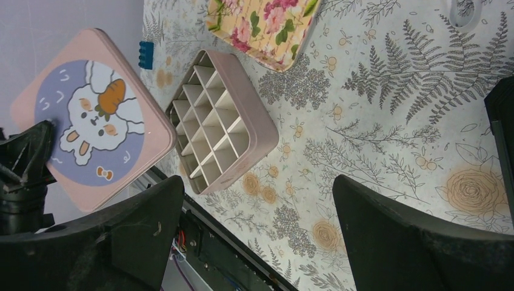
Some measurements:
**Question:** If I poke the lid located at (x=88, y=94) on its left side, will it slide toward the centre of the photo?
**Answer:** yes

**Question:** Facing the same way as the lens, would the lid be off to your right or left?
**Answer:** left

